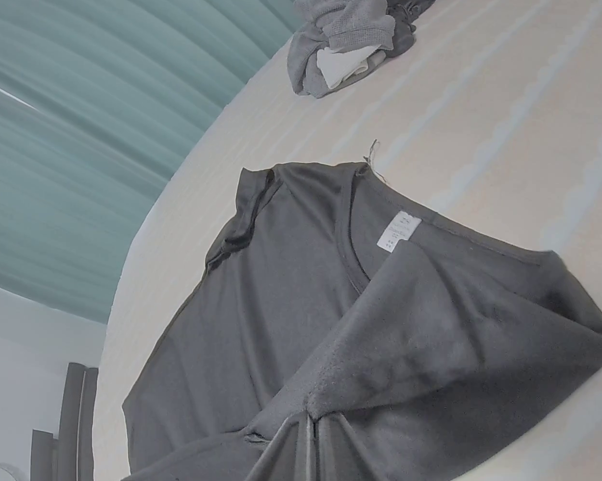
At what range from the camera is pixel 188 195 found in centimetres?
73.0

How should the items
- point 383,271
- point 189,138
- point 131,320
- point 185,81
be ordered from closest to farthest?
point 383,271, point 131,320, point 185,81, point 189,138

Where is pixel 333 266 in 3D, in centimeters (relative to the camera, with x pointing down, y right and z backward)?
(2.1, 2.6, -20.0)

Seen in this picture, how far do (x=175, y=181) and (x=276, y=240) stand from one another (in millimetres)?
1094

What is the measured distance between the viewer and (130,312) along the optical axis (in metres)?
0.699

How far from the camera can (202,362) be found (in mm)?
262

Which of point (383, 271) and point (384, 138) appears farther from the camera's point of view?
point (384, 138)

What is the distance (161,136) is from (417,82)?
1484mm

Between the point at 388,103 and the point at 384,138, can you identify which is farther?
the point at 388,103

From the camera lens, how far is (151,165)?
4.575 feet

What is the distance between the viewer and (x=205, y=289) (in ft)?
1.128

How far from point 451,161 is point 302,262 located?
0.153 meters

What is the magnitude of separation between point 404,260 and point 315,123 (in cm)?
28.4

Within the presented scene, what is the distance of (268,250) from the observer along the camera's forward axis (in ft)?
0.896

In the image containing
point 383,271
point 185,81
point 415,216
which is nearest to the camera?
point 383,271

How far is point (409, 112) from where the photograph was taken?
0.779 ft

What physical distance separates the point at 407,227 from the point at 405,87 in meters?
0.199

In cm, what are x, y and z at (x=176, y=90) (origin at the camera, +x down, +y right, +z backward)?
(-84.1, -67.0, -121.2)

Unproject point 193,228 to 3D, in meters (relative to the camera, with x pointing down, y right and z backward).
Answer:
(-0.032, -0.236, -0.533)

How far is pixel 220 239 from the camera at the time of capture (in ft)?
1.116

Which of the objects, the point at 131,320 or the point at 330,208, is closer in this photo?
the point at 330,208

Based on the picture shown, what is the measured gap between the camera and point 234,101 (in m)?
1.105

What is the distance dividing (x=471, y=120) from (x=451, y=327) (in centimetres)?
18.0
